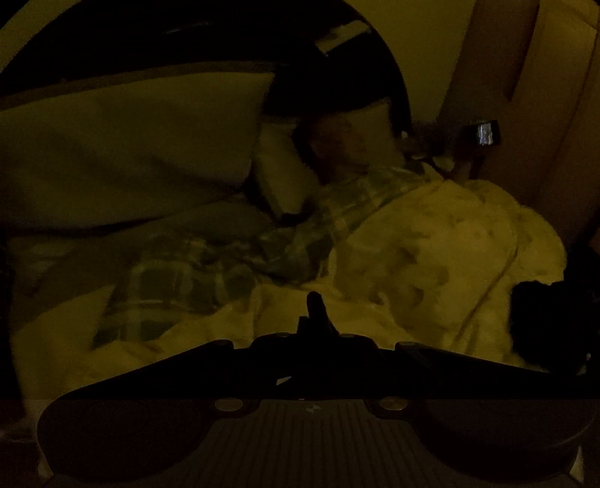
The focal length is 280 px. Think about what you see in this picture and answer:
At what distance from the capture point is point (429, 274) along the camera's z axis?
0.425m

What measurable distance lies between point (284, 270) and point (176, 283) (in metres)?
0.187

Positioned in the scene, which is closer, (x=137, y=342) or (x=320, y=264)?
(x=137, y=342)

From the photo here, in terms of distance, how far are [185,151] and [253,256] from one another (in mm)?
255

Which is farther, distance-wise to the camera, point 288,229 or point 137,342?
point 288,229

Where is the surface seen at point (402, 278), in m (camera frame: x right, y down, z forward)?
(0.152, 0.042, 0.438)

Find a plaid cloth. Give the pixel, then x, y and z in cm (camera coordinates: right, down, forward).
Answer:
[210, 270], at (-17.0, 3.1, 46.3)

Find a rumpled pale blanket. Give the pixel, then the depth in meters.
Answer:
[443,255], 0.437 meters

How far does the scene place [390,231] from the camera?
48.4cm

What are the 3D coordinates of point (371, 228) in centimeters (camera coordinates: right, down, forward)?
(11.4, -4.5, 50.3)

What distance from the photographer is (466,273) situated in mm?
427

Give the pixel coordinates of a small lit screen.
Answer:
[484, 133]

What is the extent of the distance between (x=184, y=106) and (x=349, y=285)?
44.7 centimetres

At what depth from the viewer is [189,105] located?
1.438 ft

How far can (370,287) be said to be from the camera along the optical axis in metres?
0.457

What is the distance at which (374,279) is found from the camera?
0.459 m

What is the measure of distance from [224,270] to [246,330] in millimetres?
132

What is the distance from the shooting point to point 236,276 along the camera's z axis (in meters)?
0.474

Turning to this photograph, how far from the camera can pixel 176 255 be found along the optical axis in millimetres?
453
